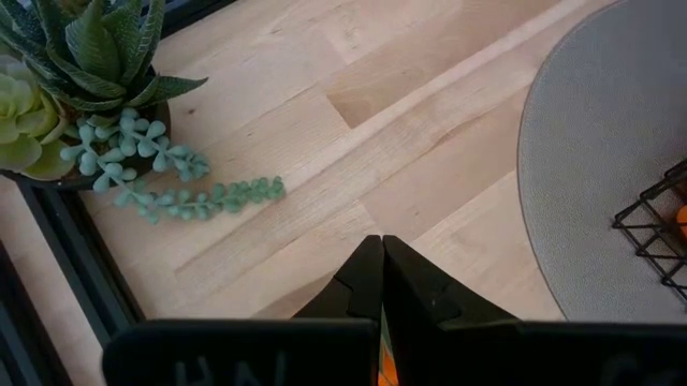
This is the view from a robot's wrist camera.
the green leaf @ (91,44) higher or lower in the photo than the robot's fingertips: Higher.
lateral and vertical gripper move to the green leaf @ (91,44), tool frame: Left by 0.130 meters / up by 0.067 meters.
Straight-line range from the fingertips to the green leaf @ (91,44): 0.166 meters.
